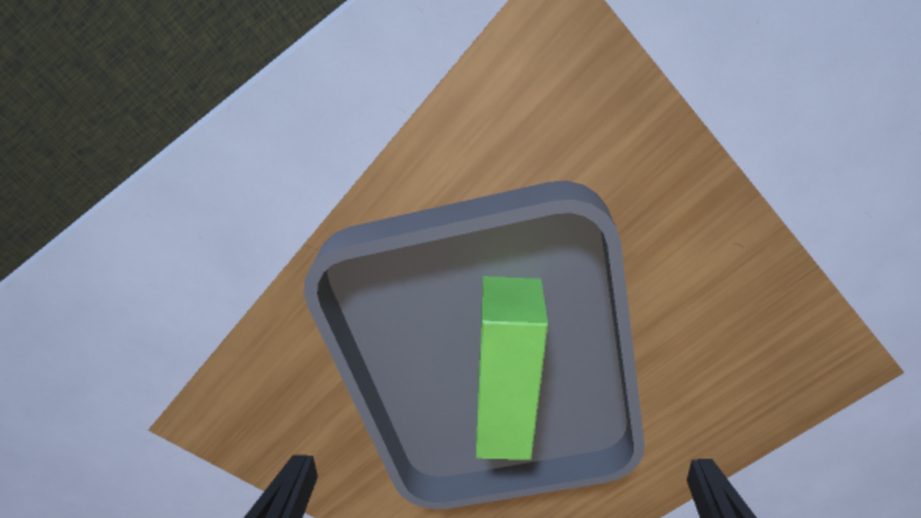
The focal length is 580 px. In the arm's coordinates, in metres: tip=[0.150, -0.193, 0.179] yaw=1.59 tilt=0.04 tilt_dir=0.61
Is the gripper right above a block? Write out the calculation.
Block: pixel (509, 365)
Where the gripper would land: (496, 214)
Offset right in the picture ≈ 0.006 m
Offset up in the picture ≈ -0.057 m
Picture right, in the arm's axes = (cos(yaw), sin(yaw)) = (cos(1.59), sin(1.59)) = (-0.019, 1.000)
Picture up, in the arm's axes = (-sin(yaw), cos(yaw)) = (-1.000, -0.019)
Move = offset right × picture right + offset up × picture up = 0.006 × (-0.019, 1.000) + (-0.057) × (-1.000, -0.019) = (0.057, 0.007) m
New position = tip + move = (0.150, -0.193) + (0.057, 0.007) = (0.207, -0.186) m
Length of the move = √(0.057² + 0.007²) = 0.057 m
Lined up (within 0.02 m)? 0.057 ≥ 0.02, so no
